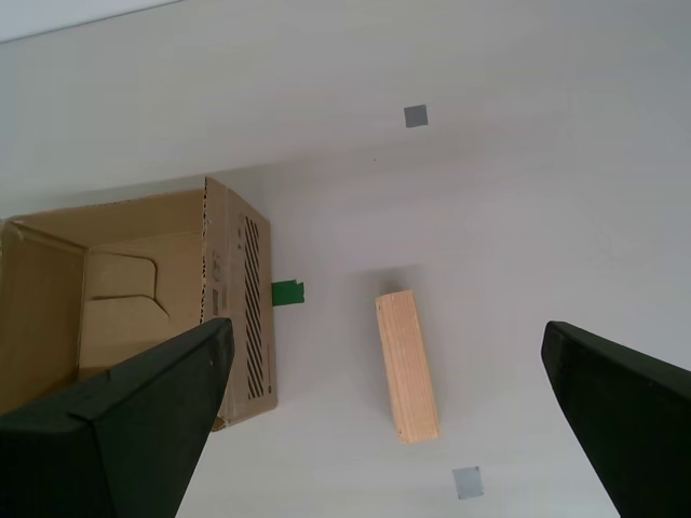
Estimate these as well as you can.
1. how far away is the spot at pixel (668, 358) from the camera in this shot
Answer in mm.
386
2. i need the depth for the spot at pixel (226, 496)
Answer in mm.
421
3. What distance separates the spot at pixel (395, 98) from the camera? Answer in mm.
480
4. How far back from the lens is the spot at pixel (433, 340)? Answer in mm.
422
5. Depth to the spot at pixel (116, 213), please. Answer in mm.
420
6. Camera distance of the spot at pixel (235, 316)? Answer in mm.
356
